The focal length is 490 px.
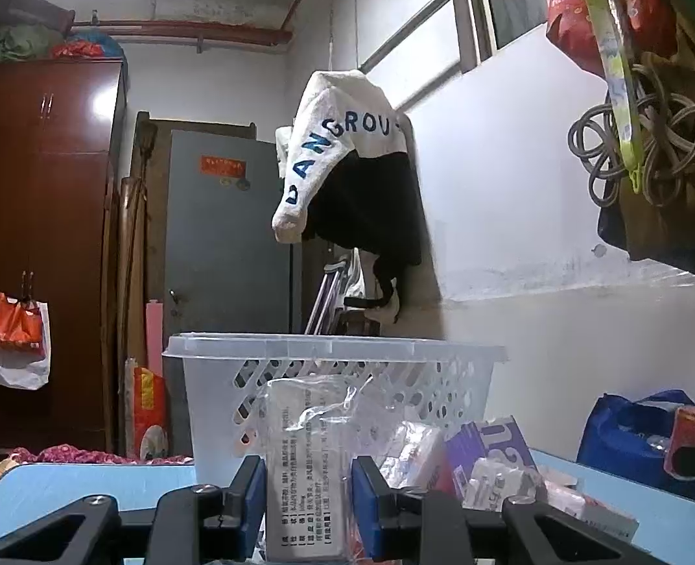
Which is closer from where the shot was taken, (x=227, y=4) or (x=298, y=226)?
(x=298, y=226)

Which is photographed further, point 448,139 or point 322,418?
point 448,139

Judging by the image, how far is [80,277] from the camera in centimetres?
212.8

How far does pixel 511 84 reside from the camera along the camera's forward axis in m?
1.158

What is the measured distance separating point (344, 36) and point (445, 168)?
1.244m

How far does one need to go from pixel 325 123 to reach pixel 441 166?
0.378 meters

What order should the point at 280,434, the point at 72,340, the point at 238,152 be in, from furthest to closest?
the point at 238,152
the point at 72,340
the point at 280,434

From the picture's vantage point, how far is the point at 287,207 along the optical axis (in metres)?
1.358

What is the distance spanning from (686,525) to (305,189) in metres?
1.201

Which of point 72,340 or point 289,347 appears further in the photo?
point 72,340

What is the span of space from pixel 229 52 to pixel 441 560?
11.715 ft

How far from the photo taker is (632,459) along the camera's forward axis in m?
0.621

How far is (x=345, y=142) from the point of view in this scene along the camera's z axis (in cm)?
141.8

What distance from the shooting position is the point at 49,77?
6.904 feet

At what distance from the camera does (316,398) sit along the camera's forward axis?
0.506 feet

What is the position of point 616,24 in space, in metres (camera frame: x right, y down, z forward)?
(0.403, -0.401, 0.565)

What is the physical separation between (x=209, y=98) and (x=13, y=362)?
6.781ft

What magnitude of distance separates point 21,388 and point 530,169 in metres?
2.278

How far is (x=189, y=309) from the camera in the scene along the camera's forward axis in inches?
104.08

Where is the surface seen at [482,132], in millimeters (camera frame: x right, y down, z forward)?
(379, -427, 1278)

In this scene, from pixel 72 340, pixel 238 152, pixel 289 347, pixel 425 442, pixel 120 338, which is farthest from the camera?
pixel 238 152

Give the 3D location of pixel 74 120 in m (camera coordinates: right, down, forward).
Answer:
(-1.396, -0.910, 2.164)

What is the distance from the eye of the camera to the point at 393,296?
158.7 cm
